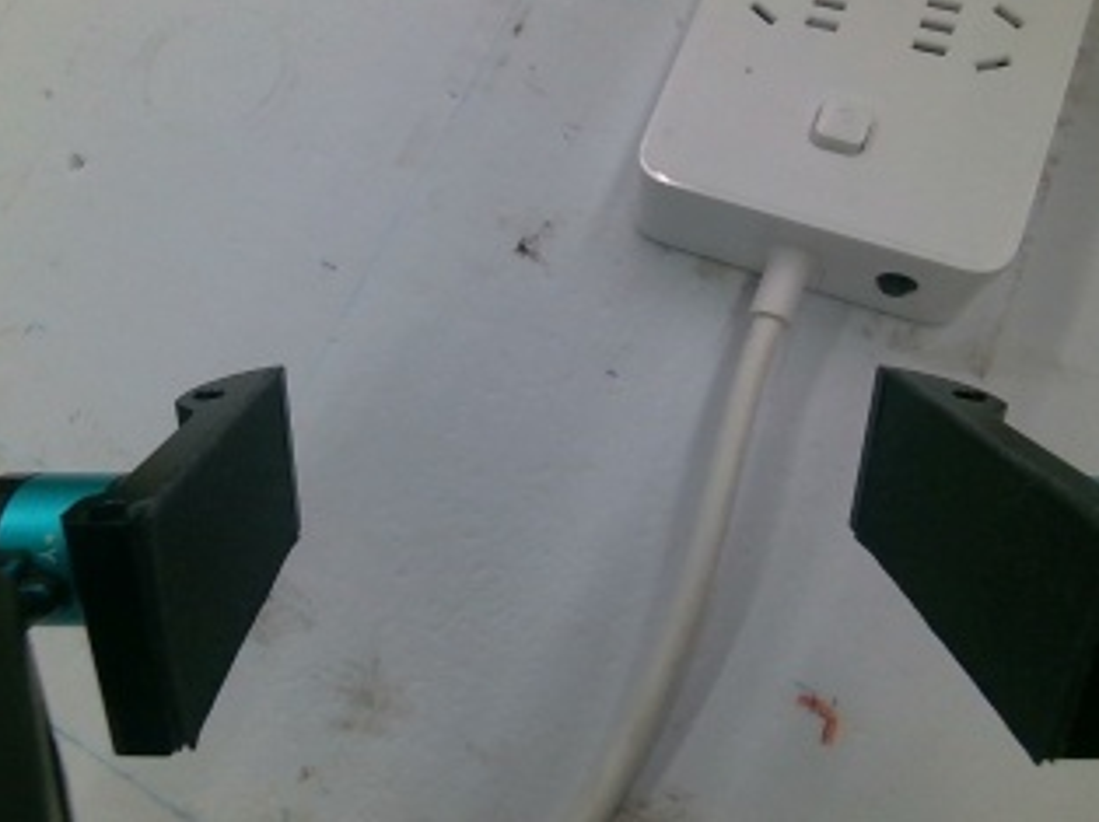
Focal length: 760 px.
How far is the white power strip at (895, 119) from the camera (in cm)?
16.9
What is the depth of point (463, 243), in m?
0.214
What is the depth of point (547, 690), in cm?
17.5
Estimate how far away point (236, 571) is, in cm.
8.8
